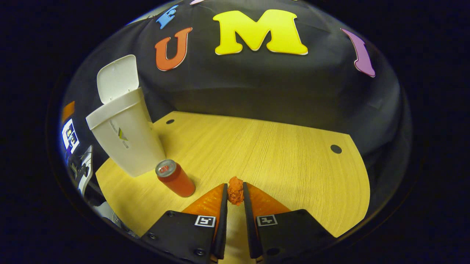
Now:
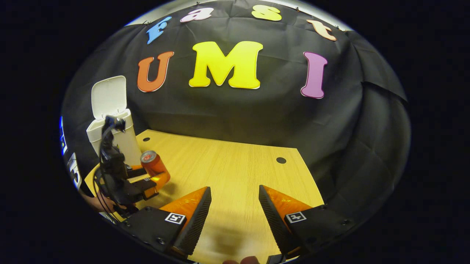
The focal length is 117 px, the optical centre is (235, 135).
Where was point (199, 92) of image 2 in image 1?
[230, 61]
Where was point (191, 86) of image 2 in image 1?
[218, 54]
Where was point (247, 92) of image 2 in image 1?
[294, 58]
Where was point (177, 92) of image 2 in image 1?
[202, 64]
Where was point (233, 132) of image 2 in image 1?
[277, 109]
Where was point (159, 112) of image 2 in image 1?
[184, 89]
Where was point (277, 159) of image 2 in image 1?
[331, 147]
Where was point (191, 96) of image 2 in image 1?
[220, 67]
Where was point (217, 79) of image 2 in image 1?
[252, 43]
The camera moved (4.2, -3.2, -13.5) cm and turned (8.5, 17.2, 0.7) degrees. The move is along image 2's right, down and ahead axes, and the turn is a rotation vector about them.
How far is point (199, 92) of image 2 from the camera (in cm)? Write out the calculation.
In image 1: (230, 61)
Lens distortion: too large to triangulate
Estimated depth ≈ 52.6 cm
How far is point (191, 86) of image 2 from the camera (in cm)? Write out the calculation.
In image 1: (218, 54)
Lens distortion: too large to triangulate
Estimated depth ≈ 51.0 cm
